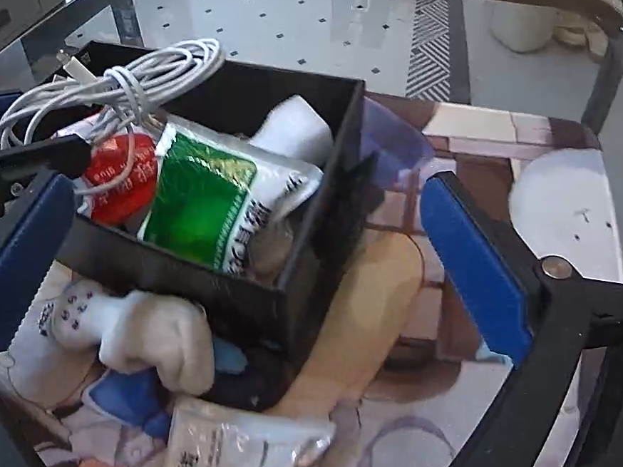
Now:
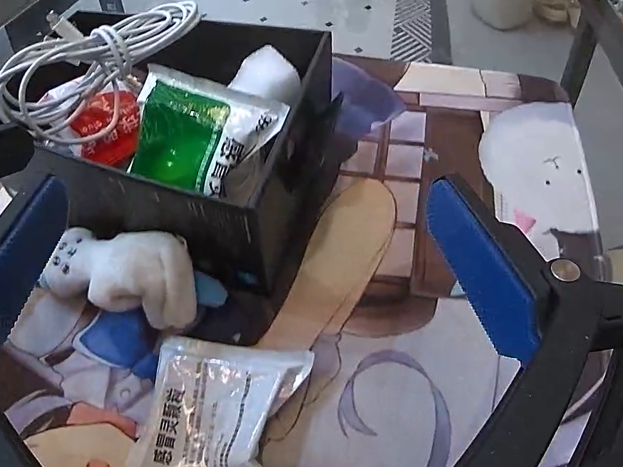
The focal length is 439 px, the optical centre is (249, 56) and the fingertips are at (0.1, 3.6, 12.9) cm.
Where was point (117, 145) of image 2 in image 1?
[131, 195]
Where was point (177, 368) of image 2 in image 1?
[192, 433]
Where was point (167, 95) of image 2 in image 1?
[188, 149]
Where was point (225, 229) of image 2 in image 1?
[249, 303]
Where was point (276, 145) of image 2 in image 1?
[308, 213]
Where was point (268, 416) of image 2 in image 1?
out of view
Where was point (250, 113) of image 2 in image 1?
[278, 174]
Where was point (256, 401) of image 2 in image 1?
out of view
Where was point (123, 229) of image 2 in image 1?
[137, 287]
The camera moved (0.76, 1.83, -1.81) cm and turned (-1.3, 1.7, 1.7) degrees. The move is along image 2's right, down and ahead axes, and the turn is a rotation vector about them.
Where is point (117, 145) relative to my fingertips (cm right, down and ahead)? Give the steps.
In image 1: (131, 195)
Lens distortion: too large to triangulate
Depth ≈ 22.5 cm
Right of the camera ≈ -7.1 cm
Down from the camera ≈ 4.8 cm
From the fingertips = (right, down, depth) - fingertips = (-7.1, 4.8, 22.5) - (0.1, 3.6, 12.9) = (-7.2, 1.2, 9.6) cm
Would the fingertips close on that exact spot? no
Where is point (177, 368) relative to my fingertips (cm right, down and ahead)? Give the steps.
In image 1: (192, 433)
Lens distortion: too large to triangulate
Depth ≈ 14.6 cm
Right of the camera ≈ -2.9 cm
Down from the camera ≈ 12.9 cm
From the fingertips = (right, down, depth) - fingertips = (-2.9, 12.9, 14.6) - (0.1, 3.6, 12.9) = (-3.0, 9.3, 1.7) cm
Would the fingertips close on that exact spot? no
